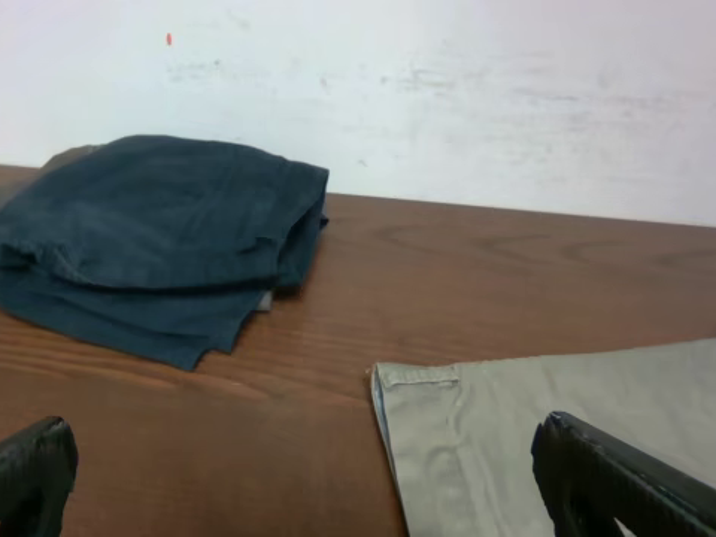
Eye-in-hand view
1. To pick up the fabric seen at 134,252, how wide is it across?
Around 254 millimetres across.
